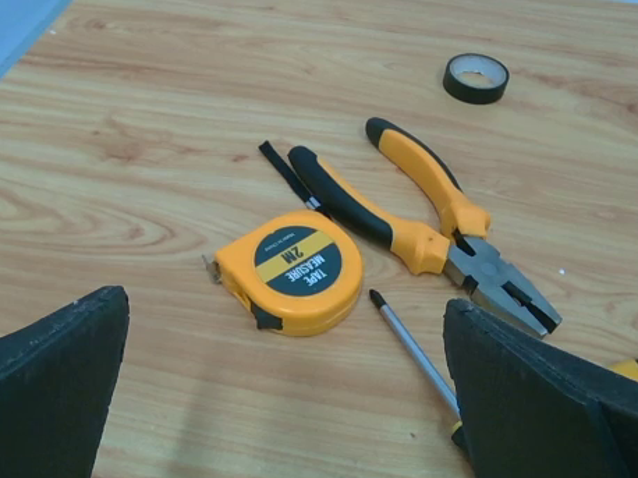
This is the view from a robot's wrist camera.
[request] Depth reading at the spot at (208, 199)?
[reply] 29.9 centimetres
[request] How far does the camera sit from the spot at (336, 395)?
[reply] 23.5 centimetres
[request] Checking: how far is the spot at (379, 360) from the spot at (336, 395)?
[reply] 2.6 centimetres
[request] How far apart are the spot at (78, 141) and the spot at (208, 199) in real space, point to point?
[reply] 9.5 centimetres
